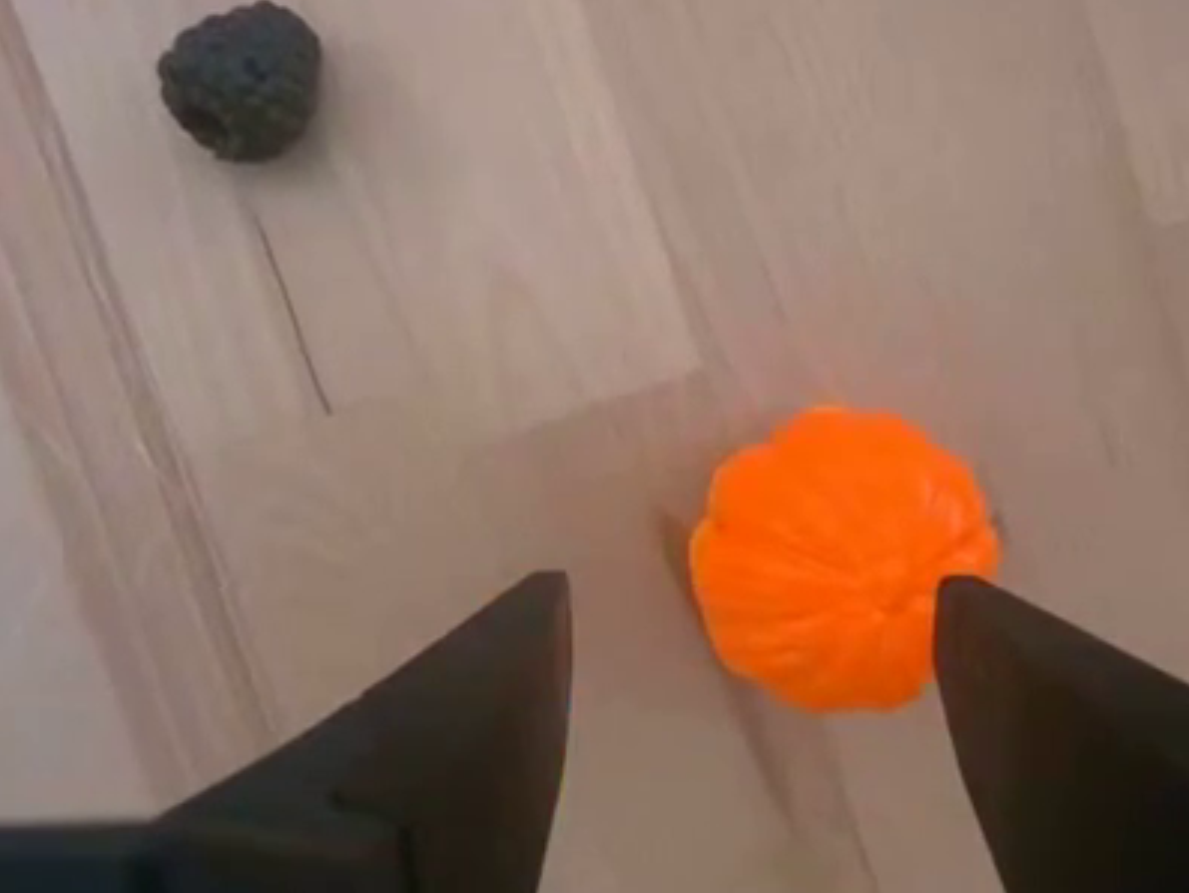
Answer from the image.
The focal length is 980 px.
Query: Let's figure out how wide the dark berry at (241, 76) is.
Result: 2.4cm
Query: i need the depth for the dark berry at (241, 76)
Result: 15.2cm
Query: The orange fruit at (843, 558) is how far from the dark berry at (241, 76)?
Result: 12.1cm
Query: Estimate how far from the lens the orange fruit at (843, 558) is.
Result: 15.2cm
